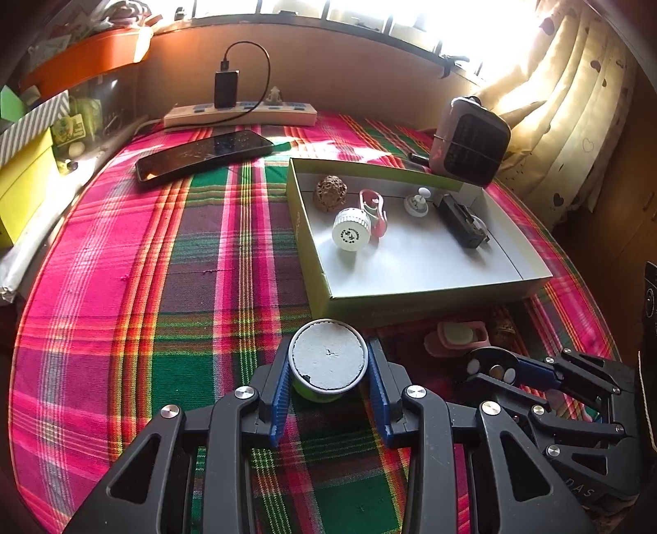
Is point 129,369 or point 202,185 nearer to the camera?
point 129,369

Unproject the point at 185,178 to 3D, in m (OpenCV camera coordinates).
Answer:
(-0.144, -0.102, 0.212)

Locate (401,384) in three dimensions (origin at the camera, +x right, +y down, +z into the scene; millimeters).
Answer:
(27, 38, 85)

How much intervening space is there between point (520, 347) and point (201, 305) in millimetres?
245

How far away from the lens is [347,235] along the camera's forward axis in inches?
6.89

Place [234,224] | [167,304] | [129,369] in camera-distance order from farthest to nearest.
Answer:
[234,224]
[167,304]
[129,369]

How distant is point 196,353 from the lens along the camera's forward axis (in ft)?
0.39

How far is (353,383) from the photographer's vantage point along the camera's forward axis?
0.10m

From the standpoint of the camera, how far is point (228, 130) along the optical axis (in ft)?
1.02

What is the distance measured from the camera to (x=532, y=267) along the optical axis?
0.21 meters

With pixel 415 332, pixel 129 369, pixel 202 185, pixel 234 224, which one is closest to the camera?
pixel 129 369

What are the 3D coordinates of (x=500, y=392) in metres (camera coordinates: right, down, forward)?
(0.093, 0.061, 0.104)

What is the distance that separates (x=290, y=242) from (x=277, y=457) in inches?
5.54

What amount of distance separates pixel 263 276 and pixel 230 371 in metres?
0.07

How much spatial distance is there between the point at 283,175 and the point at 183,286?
6.08 inches

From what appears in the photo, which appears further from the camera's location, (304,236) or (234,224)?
(234,224)

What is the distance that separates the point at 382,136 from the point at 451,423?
18.44 inches

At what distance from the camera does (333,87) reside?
0.44m

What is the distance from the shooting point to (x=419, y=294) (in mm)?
126

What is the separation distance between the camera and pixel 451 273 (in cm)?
19.8

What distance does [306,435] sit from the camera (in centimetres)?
10.6

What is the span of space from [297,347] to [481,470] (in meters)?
0.09

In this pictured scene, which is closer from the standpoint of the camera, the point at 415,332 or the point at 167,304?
the point at 167,304
